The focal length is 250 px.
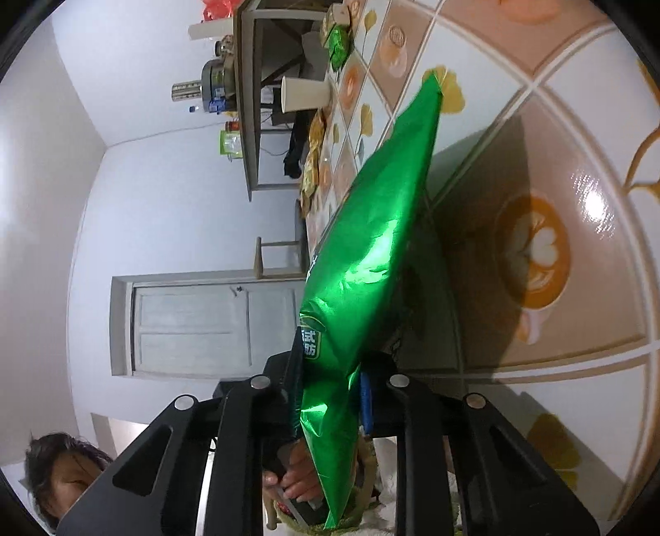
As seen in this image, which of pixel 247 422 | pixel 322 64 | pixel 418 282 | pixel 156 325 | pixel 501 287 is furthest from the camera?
pixel 156 325

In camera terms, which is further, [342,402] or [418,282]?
[418,282]

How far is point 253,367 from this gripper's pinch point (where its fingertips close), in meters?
2.066

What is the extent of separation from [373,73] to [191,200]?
2235 mm

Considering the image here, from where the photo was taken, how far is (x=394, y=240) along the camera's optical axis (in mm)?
80

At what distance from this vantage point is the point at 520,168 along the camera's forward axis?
7.2 cm

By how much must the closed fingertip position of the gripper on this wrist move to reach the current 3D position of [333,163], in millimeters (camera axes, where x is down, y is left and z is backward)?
(-217, -8, -262)

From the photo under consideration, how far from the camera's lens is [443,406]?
0.072 m

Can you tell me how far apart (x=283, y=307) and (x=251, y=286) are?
1.111 ft

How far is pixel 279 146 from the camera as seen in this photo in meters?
1.793

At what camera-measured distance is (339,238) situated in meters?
0.098

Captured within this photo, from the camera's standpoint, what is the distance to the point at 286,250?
1.983 metres

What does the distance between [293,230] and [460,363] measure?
1.977 meters

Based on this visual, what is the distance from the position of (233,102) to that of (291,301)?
1.655 metres

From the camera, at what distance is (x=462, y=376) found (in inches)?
4.43

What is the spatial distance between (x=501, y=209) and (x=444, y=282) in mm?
56

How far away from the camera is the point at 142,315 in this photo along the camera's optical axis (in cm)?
186.0

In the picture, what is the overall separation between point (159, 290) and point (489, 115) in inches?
98.08

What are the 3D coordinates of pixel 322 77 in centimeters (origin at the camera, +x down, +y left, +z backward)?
(-109.9, 2.8, -111.7)

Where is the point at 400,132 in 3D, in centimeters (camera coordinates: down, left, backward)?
(-5.3, -2.7, -8.1)

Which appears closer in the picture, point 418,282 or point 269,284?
point 418,282

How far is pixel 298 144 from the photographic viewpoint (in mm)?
1349

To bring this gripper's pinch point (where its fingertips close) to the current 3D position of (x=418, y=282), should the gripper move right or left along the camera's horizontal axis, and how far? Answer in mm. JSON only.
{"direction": "right", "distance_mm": 58}

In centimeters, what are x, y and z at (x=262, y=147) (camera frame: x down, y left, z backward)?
(-99.3, 51.4, -178.4)

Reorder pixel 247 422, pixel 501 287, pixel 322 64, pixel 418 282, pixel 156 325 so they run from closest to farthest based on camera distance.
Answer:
1. pixel 247 422
2. pixel 501 287
3. pixel 418 282
4. pixel 322 64
5. pixel 156 325

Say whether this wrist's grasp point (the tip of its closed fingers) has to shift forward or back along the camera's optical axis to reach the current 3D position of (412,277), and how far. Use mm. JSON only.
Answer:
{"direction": "forward", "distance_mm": 37}

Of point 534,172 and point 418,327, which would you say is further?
point 418,327
